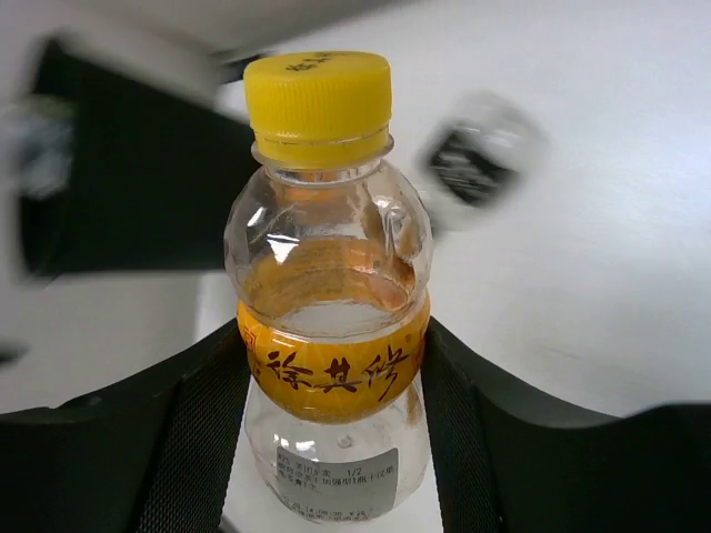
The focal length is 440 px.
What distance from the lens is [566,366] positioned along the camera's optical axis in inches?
12.82

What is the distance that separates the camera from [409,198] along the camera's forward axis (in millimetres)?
113

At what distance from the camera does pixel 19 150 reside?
0.478 m

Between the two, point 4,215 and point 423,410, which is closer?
point 423,410

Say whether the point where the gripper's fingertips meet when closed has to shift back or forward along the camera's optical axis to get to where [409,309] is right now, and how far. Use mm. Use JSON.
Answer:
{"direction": "back", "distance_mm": 40}

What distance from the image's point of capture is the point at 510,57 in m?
0.363

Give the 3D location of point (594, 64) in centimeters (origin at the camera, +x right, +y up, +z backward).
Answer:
(17.7, 15.4, -31.8)

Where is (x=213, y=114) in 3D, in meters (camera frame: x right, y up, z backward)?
(-0.150, 0.167, -0.456)

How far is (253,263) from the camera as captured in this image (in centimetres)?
10.4

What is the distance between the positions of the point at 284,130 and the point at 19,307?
2.366 feet

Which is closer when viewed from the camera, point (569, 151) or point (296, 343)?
point (296, 343)

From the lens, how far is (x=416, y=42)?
1.416ft

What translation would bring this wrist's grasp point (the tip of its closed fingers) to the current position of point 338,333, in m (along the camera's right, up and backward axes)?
(0.002, 0.002, 0.047)

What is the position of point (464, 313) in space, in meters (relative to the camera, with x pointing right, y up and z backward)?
(0.097, -0.036, -0.386)

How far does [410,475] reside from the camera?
134 mm

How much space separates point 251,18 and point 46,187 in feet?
1.131

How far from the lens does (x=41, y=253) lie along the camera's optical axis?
1.537 feet

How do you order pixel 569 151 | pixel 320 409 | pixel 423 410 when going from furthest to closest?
pixel 569 151, pixel 423 410, pixel 320 409

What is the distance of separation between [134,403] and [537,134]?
1.160ft

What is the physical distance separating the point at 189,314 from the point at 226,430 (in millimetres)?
765

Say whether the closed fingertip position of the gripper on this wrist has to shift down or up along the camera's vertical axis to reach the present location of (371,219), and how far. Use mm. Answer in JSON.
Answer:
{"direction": "up", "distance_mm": 29}

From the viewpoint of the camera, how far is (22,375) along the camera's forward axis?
644 mm

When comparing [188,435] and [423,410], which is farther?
[423,410]

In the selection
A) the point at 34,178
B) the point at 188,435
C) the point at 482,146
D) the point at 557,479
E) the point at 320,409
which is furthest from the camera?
the point at 34,178

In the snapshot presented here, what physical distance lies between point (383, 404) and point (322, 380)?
21 mm

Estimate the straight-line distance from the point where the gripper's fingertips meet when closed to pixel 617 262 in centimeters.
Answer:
24.6

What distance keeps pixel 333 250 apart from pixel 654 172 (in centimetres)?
28.7
